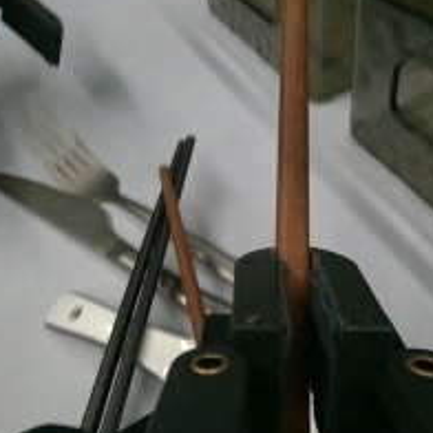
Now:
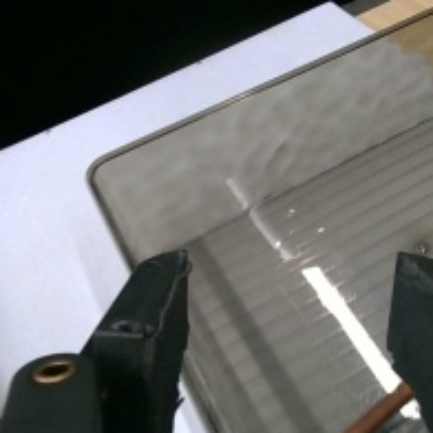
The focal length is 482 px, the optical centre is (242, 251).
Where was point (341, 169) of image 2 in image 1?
out of view
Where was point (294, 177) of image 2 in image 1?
out of view
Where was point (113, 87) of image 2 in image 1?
out of view
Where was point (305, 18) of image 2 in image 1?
out of view
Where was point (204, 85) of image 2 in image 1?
out of view
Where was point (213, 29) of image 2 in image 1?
out of view
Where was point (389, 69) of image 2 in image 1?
out of view
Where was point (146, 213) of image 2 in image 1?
out of view
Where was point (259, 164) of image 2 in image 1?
out of view
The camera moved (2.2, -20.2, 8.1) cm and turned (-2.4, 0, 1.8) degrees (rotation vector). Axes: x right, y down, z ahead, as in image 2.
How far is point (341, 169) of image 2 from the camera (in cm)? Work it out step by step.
Same point in image 1: out of view, so can't triangulate
Depth ~ 28.4 cm
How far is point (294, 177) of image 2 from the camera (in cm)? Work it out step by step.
Same point in image 1: out of view, so can't triangulate
Depth ~ 27.7 cm
